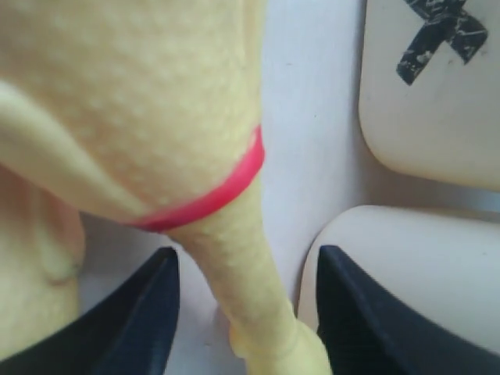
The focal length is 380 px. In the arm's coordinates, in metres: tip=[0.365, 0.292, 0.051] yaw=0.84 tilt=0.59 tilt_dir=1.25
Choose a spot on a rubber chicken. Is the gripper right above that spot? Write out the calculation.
Rubber chicken: at (130, 97)
Spot straight below the gripper: (242, 271)
Gap right in the picture ≈ -0.043 m
Gap up in the picture ≈ 0.050 m
Picture right, in the arm's axes = (cos(yaw), sin(yaw)) = (cos(0.84), sin(0.84)) = (0.667, 0.745)
Picture up, in the arm's axes = (-sin(yaw), cos(yaw)) = (-0.745, 0.667)
Move = gap right × picture right + gap up × picture up = -0.043 × (0.667, 0.745) + 0.050 × (-0.745, 0.667) = (-0.066, 0.001) m
New position = tip + move = (0.365, 0.292) + (-0.066, 0.001) = (0.299, 0.293) m
Distance to move = √((-0.066)² + 0.001²) = 0.066 m
Lined up (within 0.02 m)? 0.066 ≥ 0.02, so no
